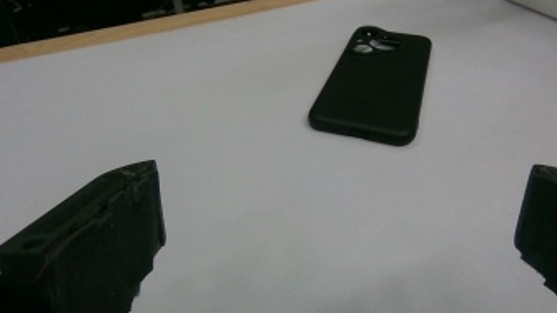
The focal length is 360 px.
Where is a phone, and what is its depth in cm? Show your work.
Pixel: (373, 84)
Endpoints: (329, 75), (422, 93)
Size in the image = √((422 - 329)² + (93 - 75)²) = 95 px
Real size ≈ 7.5 cm
Depth = focal length · real size / size in the image = 360 · 7.5 / 95 = 28.4 cm
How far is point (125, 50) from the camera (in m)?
0.36
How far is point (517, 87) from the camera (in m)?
0.30
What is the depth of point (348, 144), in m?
0.25
